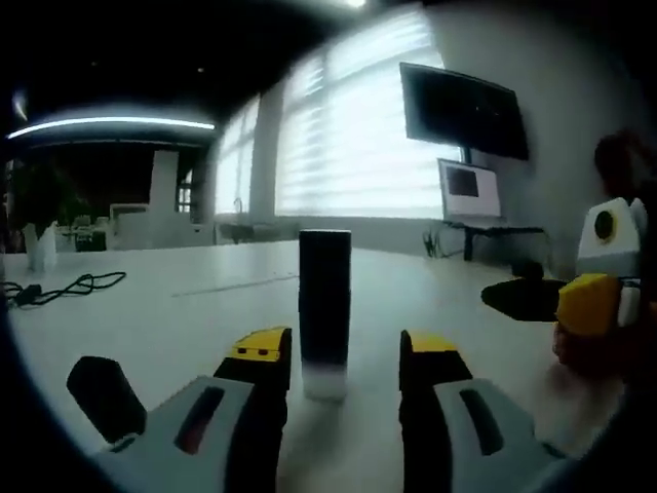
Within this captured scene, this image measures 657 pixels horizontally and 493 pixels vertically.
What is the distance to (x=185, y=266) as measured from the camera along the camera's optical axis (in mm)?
480

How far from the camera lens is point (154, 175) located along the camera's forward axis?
3202mm

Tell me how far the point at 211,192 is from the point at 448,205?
4185mm

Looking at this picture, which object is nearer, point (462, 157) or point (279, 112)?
point (462, 157)

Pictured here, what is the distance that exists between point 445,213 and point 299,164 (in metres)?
1.521

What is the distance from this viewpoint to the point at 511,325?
0.677 ft

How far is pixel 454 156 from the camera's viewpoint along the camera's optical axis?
102.5 centimetres

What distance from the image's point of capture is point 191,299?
0.286 metres

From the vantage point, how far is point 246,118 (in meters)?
2.794

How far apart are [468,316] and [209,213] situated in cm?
444.1

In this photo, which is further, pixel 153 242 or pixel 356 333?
pixel 153 242

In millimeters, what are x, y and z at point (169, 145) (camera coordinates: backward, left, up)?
(-3384, 3619, 2037)

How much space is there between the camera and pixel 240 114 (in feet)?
9.724

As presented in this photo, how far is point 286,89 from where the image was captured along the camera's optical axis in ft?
6.936

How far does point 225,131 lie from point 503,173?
13.981 feet

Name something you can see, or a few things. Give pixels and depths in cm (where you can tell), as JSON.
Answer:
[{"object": "black cable", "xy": [62, 288]}, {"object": "white table", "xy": [185, 308], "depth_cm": 25.1}, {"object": "dark cosmetic bottle", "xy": [324, 308], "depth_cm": 11.9}, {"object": "dark monitor", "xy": [462, 108], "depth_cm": 66.9}]

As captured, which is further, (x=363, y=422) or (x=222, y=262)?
(x=222, y=262)

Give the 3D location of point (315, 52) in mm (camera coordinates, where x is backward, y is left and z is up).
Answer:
(-1790, 235, 2102)
